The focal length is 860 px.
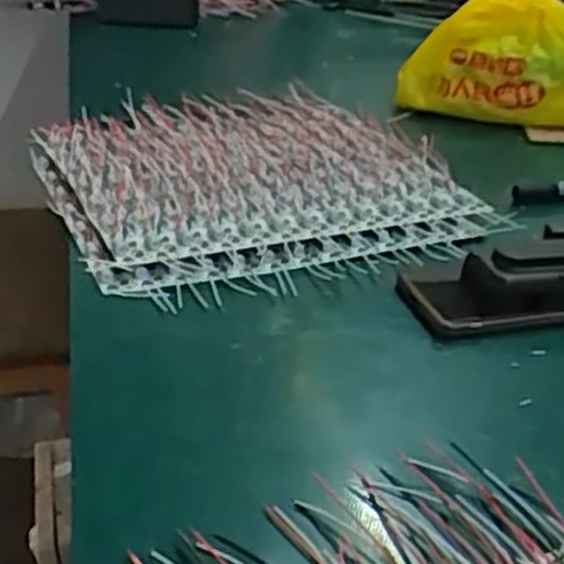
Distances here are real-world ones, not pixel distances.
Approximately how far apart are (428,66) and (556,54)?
12.1 centimetres

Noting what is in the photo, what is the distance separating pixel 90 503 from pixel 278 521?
82 mm

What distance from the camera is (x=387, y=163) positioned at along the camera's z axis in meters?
0.705

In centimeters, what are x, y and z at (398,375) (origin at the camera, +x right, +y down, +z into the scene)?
(6.6, 5.3, 48.6)

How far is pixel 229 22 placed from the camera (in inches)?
45.29

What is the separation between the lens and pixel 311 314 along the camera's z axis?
1.793 feet

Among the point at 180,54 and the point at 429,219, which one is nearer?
the point at 429,219

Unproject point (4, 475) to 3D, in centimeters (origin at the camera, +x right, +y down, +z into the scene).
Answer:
(-44.2, 30.7, 136.3)

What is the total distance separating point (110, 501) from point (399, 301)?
9.78 inches

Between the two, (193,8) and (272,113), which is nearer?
(272,113)

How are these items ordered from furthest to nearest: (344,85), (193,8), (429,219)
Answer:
(193,8), (344,85), (429,219)

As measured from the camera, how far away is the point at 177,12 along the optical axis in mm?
1127

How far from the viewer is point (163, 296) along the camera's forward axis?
54.0 centimetres

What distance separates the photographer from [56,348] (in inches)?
32.99

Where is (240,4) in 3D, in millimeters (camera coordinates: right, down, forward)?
(-57, -386, 1216)

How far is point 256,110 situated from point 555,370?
1.375 feet

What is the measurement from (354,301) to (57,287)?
401mm

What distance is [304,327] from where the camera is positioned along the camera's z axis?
0.531m

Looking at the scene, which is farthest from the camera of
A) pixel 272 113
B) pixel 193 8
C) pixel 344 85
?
pixel 193 8

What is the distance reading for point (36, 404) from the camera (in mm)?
1309

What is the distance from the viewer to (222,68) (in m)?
1.184

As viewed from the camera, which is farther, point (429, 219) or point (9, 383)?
point (9, 383)

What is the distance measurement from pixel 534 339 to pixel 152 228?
0.858 feet
